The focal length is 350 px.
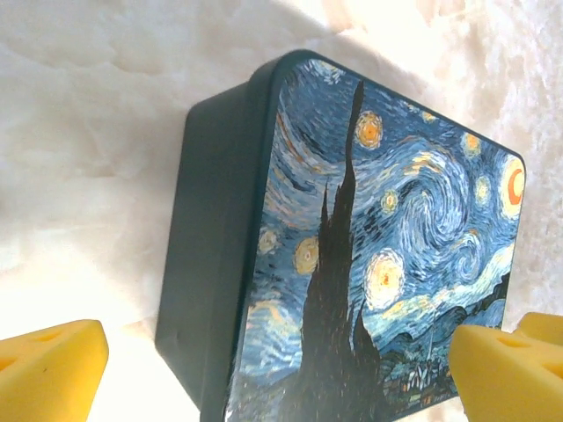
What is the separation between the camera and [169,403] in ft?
0.539

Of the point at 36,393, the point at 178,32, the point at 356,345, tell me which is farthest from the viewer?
the point at 178,32

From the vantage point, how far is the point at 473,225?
0.534 feet

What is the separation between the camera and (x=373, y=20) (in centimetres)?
21.9

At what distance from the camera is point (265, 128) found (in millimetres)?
94

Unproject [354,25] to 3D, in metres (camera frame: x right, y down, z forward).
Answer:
(0.048, -0.115, 0.210)

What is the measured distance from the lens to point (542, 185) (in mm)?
404

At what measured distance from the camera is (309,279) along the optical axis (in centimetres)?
10.8

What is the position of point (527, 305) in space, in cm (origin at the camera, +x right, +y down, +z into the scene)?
(30.3, 11.0, 41.1)

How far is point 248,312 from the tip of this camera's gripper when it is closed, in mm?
11

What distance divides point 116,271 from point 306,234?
88mm

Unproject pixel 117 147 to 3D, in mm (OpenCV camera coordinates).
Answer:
(-65, -27, 141)

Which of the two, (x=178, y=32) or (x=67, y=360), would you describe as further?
(x=178, y=32)

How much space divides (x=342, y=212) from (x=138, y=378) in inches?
4.72

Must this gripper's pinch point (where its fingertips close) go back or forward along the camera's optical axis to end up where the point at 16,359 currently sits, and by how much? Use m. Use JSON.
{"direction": "back", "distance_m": 0.024}

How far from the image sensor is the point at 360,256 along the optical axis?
0.394ft

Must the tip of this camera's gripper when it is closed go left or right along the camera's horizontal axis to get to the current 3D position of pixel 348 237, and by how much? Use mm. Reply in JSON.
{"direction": "right", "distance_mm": 24}

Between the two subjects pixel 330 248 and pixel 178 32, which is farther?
pixel 178 32

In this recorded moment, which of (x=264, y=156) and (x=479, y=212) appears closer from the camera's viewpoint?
(x=264, y=156)

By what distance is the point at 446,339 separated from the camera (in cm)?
16.0

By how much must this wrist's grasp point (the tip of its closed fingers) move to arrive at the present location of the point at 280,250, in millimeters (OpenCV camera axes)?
(0, -24, 7)

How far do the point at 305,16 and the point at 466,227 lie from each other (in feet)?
0.454

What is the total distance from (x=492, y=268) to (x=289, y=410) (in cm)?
13.4

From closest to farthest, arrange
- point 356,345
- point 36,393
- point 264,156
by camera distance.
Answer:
point 36,393
point 264,156
point 356,345

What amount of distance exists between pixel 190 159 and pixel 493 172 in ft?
0.473

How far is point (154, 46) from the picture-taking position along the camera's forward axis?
146 mm

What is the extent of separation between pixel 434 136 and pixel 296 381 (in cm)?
10.5
